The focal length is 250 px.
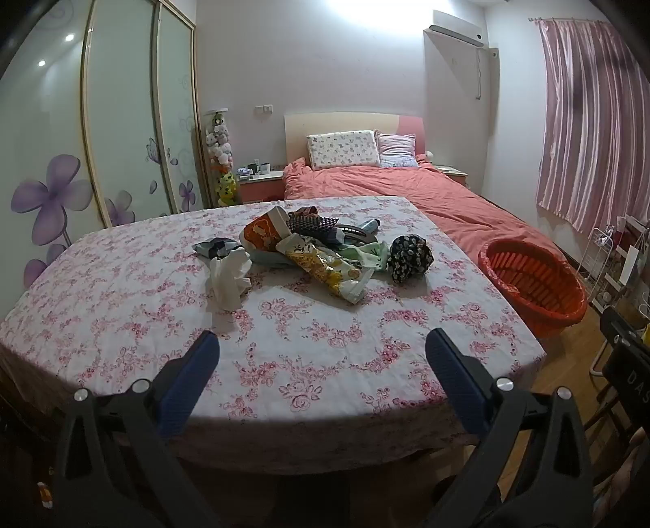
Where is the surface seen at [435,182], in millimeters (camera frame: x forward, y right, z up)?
(1803, 905, 668)

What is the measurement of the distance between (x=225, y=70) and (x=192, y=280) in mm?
2461

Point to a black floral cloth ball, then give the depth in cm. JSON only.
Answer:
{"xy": [408, 252], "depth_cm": 33.7}

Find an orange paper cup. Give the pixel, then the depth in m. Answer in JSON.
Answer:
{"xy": [262, 236], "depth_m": 0.377}

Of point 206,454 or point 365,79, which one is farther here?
point 365,79

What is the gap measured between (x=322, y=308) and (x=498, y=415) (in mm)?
270

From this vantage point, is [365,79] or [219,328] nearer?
[219,328]

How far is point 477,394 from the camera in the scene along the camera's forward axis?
6.2cm

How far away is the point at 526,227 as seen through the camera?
110.4 cm

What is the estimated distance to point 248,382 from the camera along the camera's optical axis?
8.68 inches

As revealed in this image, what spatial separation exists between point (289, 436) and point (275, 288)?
203mm

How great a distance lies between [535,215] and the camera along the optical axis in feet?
6.58

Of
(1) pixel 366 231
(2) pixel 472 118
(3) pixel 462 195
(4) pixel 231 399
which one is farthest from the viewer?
(2) pixel 472 118

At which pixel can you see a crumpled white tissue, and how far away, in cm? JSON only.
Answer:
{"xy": [229, 278], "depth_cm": 30.2}

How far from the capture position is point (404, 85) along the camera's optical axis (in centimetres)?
205.7

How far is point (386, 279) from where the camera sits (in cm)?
35.7

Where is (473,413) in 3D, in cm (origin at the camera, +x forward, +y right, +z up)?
(6.1, 5.0, -5.0)

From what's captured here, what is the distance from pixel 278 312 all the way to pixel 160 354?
6.38 inches

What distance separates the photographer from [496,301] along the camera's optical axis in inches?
11.75

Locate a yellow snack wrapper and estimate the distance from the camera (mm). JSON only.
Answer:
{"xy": [325, 268], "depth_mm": 336}

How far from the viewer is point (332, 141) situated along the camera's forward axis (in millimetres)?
2115
